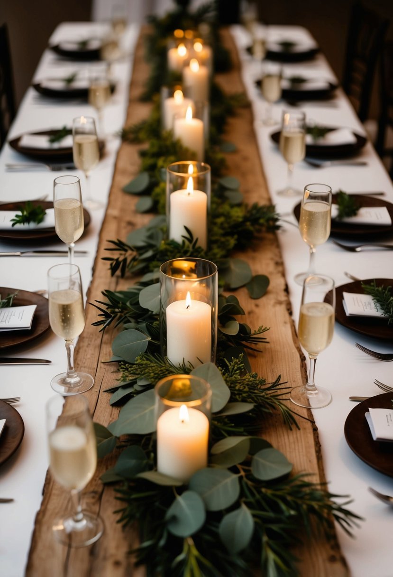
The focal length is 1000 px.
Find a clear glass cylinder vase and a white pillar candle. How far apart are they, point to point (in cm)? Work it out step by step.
Clear glass cylinder vase: at (188, 311), depth ≈ 172.9 cm
White pillar candle: at (189, 331), depth ≈ 172.5 cm
Offset across the image ≈ 3.6 cm
Depth offset = 172.9 − 172.5 = 0.4 cm
Straight-line distance = √(offset across the image² + depth offset²) = √(3.6² + 0.4²) = 3.6 cm
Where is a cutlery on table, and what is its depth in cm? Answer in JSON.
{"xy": [39, 166], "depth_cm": 268.3}
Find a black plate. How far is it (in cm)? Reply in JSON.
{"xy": [331, 149], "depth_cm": 278.7}
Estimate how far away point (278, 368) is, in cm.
184.2
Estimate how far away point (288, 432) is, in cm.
168.4
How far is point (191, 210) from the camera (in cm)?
211.3
